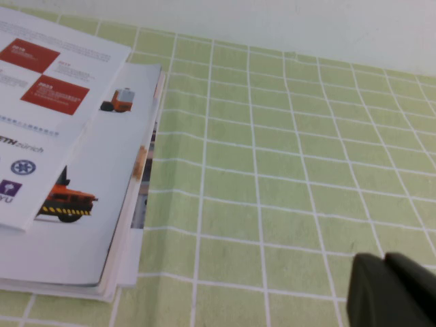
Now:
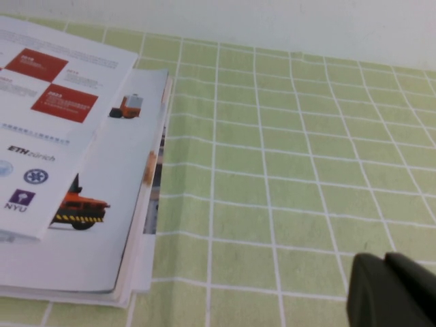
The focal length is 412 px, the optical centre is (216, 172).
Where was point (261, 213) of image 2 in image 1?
[250, 211]
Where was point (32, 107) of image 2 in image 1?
[22, 98]
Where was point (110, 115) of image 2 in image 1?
[101, 108]
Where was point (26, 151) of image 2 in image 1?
[14, 142]
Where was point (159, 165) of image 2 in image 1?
[149, 160]
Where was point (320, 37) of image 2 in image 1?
[314, 38]
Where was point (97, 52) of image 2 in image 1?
[89, 44]
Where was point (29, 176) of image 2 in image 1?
[16, 167]
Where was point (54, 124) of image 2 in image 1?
[44, 115]
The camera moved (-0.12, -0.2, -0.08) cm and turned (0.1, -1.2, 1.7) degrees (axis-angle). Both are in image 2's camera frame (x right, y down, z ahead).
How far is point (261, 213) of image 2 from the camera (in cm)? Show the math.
Same point in image 1: (250, 211)
Lens distortion: small
Corrected for the turn = (250, 211) rotated by (-0.1, 1.2, -1.7) degrees = (260, 211)
Parallax in y = 211 - 213 = -2 px, too small to triangulate
Depth by eye: about 34.1 cm
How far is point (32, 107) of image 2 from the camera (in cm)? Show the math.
Same point in image 1: (22, 98)
Lens distortion: small
Corrected for the turn = (22, 98) rotated by (-0.1, 1.2, -1.7) degrees = (30, 105)
Parallax in x = 30 - 32 = -2 px, too small to triangulate
Depth by eye: about 37.6 cm
